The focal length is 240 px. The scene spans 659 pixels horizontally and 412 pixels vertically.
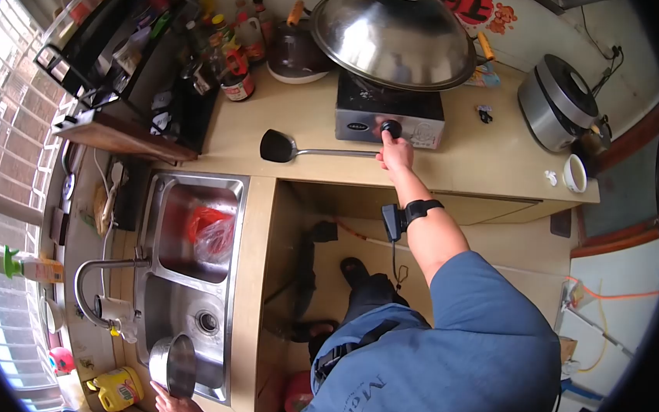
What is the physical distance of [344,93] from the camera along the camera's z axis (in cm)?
55.7

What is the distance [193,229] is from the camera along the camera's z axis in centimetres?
67.3

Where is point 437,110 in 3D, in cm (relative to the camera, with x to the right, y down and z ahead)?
(29.4, -24.7, 55.3)

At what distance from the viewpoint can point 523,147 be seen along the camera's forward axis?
649 mm

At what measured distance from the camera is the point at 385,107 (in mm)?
546

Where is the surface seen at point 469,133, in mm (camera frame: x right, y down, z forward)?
(445, -213, 629)

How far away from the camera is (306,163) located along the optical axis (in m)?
0.635

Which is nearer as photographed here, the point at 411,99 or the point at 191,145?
the point at 411,99

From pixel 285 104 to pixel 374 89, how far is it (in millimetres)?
283

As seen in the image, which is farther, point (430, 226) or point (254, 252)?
point (254, 252)

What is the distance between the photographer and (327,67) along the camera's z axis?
62.1 cm

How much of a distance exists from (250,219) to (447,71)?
0.624 m

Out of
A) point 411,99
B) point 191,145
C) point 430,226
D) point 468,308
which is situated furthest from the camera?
point 191,145

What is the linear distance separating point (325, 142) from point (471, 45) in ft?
1.605

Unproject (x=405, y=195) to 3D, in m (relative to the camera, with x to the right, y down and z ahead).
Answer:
(0.149, -0.019, 0.450)

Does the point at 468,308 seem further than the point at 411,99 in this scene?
No

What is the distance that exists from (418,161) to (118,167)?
894mm

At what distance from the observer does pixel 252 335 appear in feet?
1.773

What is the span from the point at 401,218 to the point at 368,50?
1.223 feet

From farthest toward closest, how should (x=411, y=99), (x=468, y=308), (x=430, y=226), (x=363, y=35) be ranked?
(x=411, y=99) → (x=363, y=35) → (x=430, y=226) → (x=468, y=308)

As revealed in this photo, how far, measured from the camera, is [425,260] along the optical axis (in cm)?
37.3

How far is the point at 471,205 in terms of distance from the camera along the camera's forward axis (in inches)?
29.90

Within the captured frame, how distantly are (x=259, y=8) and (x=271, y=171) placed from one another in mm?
531
